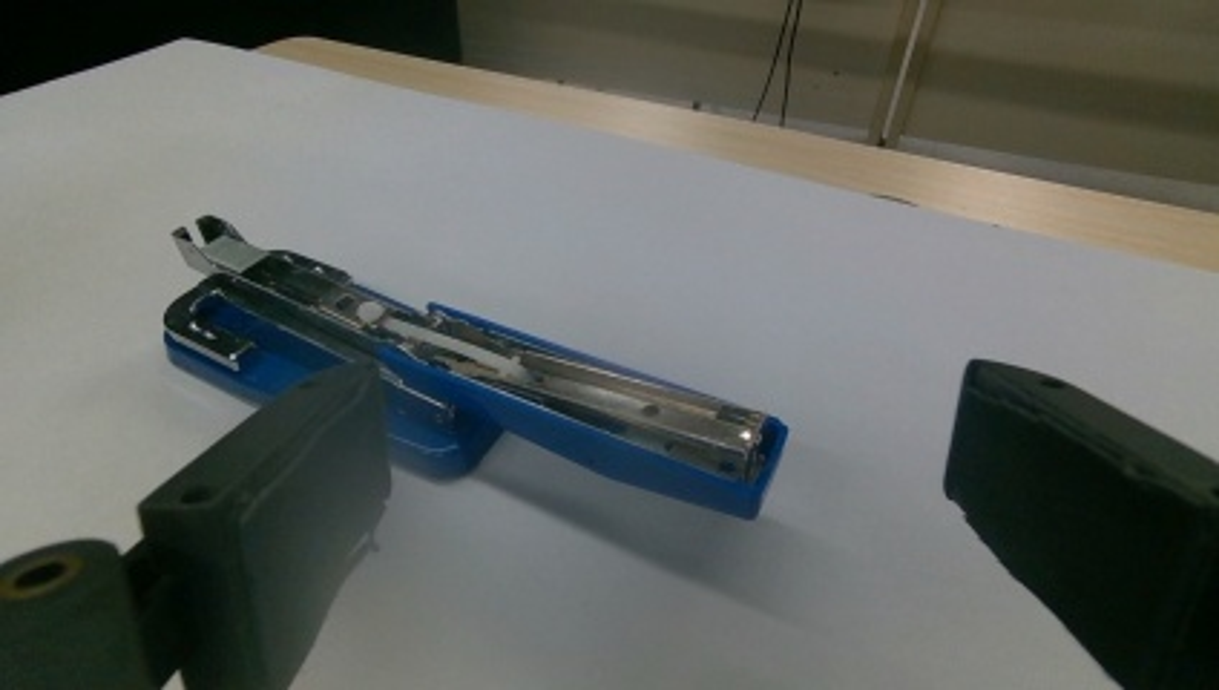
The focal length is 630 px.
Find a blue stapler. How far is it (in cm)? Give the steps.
Location: (277, 320)
Endpoints: (430, 476), (485, 321)
Size in the image = √((485 - 430)² + (476 - 321)²) = 164 px
True size ≈ 4.8 cm
Depth = focal length · true size / size in the image = 630 · 4.8 / 164 = 18.4 cm
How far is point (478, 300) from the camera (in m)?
0.25
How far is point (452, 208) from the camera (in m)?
0.30
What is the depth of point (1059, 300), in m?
0.24
